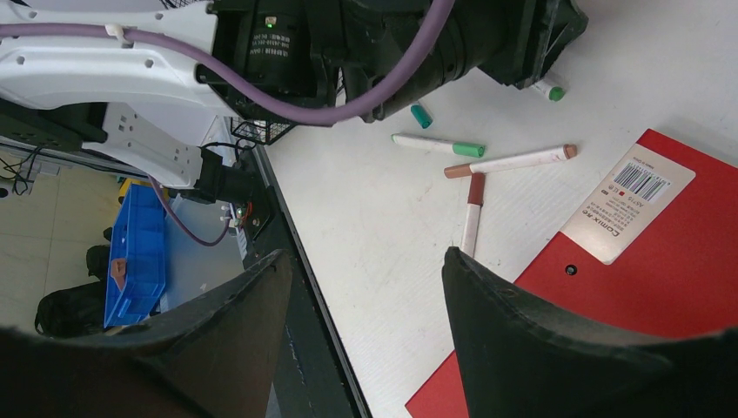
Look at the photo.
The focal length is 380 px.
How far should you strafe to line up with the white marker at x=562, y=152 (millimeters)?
Right 160 mm
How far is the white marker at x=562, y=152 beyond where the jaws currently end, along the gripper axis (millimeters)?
152 mm
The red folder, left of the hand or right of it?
Right
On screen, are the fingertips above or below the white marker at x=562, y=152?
Below
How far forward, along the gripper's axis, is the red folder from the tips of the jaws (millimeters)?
32 mm
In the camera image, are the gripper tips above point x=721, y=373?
Yes
